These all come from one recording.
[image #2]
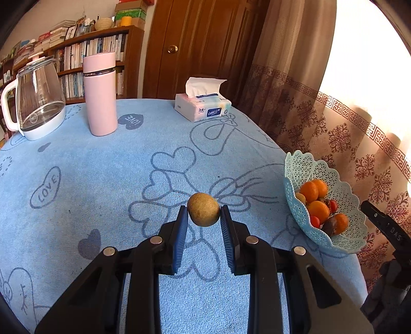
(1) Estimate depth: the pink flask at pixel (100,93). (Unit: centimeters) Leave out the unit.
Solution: 21.1
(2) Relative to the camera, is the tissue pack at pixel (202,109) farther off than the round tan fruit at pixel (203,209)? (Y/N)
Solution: Y
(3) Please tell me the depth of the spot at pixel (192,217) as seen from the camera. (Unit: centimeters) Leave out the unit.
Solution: 11.6
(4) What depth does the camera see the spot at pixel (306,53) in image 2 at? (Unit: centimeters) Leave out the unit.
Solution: 54.5
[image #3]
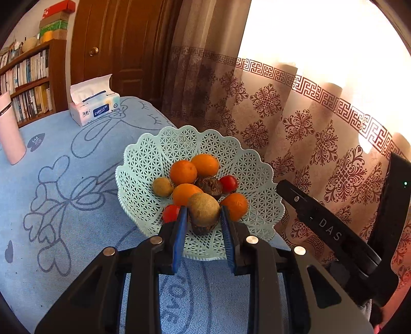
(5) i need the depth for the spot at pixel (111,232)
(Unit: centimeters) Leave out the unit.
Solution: 15.6
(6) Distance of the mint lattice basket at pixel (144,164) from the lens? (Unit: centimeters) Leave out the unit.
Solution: 21.1
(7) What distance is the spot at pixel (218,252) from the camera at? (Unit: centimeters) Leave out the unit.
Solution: 13.9
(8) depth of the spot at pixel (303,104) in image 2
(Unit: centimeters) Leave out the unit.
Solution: 71.6
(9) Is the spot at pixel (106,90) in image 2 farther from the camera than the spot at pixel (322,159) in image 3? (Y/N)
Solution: N
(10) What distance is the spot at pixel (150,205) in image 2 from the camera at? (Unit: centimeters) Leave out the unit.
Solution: 18.2
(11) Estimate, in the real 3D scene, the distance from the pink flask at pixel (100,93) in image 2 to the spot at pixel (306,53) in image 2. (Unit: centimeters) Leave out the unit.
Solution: 95.6
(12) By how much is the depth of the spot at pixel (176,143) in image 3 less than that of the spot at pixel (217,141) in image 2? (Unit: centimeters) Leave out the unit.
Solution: 5.7
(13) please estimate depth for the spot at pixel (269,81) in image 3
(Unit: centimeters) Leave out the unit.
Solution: 49.8
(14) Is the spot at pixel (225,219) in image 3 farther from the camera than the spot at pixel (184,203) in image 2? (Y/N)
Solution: N
